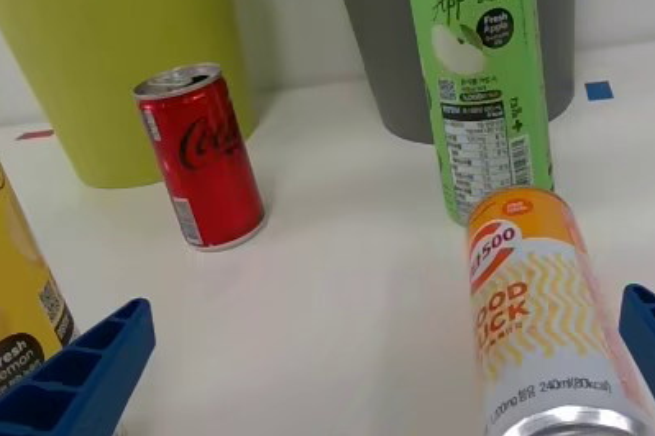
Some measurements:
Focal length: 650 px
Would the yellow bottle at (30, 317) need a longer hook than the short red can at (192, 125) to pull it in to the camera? No
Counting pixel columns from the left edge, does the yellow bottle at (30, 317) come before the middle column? Yes
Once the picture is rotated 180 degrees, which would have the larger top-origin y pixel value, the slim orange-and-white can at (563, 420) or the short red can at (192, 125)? The short red can
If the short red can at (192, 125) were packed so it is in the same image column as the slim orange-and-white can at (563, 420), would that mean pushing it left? No
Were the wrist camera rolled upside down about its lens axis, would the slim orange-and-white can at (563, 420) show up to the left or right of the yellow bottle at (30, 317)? Left
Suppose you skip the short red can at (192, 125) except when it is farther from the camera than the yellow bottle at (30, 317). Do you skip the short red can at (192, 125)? No
